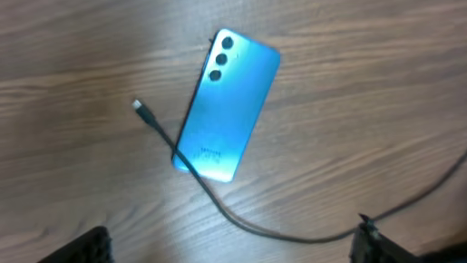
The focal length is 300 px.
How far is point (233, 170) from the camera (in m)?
0.34
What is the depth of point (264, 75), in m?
0.32
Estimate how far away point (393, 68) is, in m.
0.35
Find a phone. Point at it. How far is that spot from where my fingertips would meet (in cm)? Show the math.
Where the fingertips would meet: at (220, 241), depth ≈ 9.5 cm
Phone: at (241, 64), depth ≈ 30.7 cm
Forward = object depth - fingertip depth = 30.7 - 9.5 = 21.2 cm
Right of the fingertips ≈ 2.0 cm
Down from the fingertips ≈ -10.9 cm
Total distance = sqrt(forward^2 + right^2 + down^2) = sqrt(21.2^2 + 2.0^2 + (-10.9)^2) = 23.9 cm
